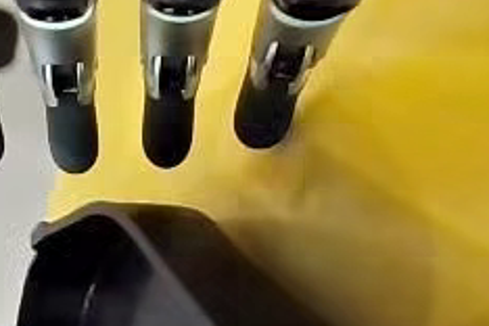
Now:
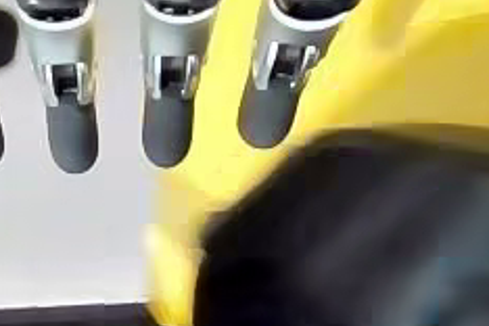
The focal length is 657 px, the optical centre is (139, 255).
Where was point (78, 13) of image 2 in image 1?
on the gripper
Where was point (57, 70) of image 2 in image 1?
on the gripper
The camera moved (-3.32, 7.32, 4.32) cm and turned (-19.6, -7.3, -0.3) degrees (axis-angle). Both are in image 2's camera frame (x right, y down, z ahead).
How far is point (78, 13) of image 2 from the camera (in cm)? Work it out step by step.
In image 1: it moves with the camera, so can't triangulate
Estimated depth ≈ 13.9 cm
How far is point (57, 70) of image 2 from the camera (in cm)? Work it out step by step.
In image 1: it moves with the camera, so can't triangulate
Estimated depth ≈ 15.5 cm
